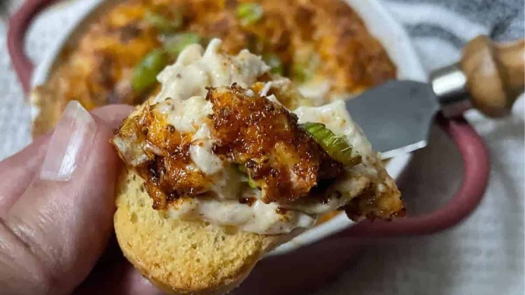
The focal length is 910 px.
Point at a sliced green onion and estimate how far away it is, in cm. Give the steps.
Location: (333, 143)
Edges: (305, 123), (358, 163)
Size in pixels = √((358 - 305)² + (163 - 123)²) = 66 px
Actual size ≈ 1.5 cm
Distance from the camera = focal length · actual size / size in pixels = 910 · 1.5 / 66 = 20.7 cm
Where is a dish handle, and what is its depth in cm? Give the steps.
Location: (455, 204)
Edges: (353, 237), (486, 147)
Size in pixels = √((486 - 353)² + (237 - 147)²) = 161 px
Actual size ≈ 4.8 cm
Distance from the camera = focal length · actual size / size in pixels = 910 · 4.8 / 161 = 27.1 cm
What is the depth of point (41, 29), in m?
0.369
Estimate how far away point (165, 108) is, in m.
0.205
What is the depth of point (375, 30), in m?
0.316
